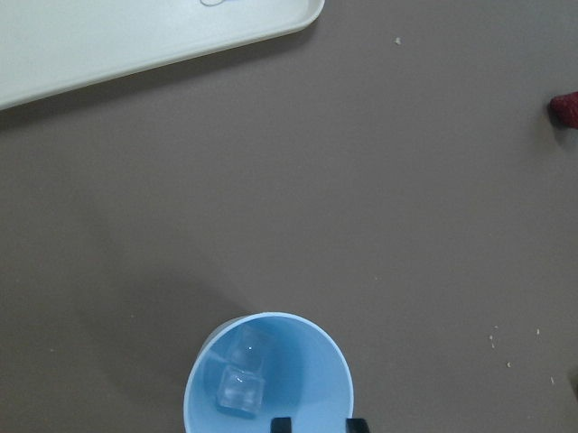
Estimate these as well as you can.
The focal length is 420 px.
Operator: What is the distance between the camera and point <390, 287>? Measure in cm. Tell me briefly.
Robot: The estimated depth of point <390, 287> from the camera is 29.8 cm.
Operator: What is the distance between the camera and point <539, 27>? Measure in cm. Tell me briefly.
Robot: The estimated depth of point <539, 27> from the camera is 37.1 cm.
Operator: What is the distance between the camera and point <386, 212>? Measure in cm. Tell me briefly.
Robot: The estimated depth of point <386, 212> from the camera is 30.5 cm.
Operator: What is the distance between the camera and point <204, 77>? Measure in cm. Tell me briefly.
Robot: The estimated depth of point <204, 77> from the camera is 28.2 cm.
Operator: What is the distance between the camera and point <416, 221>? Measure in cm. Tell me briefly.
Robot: The estimated depth of point <416, 221> from the camera is 31.0 cm.
